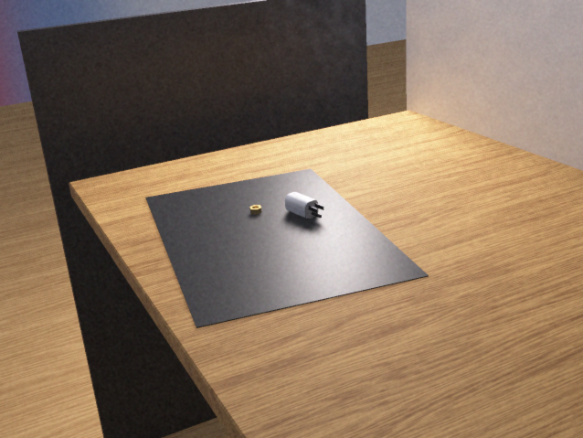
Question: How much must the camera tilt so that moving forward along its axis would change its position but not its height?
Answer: Approximately 23 degrees

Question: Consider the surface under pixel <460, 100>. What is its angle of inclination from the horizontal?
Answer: Approximately 90 degrees

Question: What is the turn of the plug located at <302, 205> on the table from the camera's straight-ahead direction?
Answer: Approximately 38 degrees

